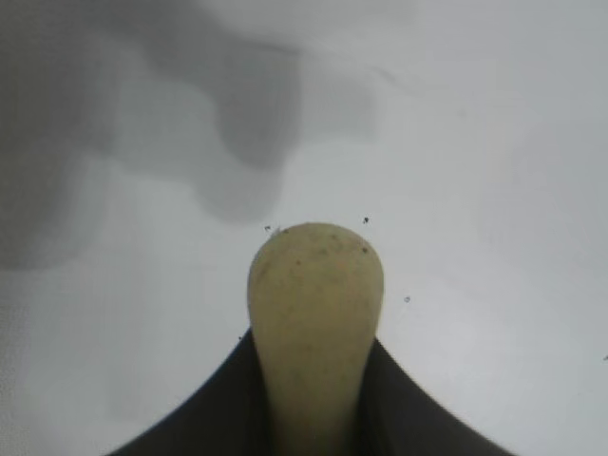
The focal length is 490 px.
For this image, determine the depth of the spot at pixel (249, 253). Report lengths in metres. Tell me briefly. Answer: In camera coordinates, the spot at pixel (249, 253) has a depth of 0.246 m.
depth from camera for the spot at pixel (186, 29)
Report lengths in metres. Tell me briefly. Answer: From the viewpoint of this photo, the spot at pixel (186, 29) is 0.231 m away.
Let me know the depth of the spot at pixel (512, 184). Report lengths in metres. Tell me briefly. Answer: Relative to the camera, the spot at pixel (512, 184) sits at a depth of 0.238 m.
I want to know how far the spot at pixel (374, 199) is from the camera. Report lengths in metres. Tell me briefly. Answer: From the viewpoint of this photo, the spot at pixel (374, 199) is 0.240 m away.
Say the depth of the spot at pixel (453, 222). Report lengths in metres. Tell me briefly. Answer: Seen from the camera, the spot at pixel (453, 222) lies at a depth of 0.241 m.
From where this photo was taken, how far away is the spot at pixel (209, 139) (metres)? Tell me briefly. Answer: Looking through the camera, the spot at pixel (209, 139) is about 0.238 m away.
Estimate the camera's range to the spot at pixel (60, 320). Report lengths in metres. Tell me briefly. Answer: The range from the camera to the spot at pixel (60, 320) is 0.255 m.
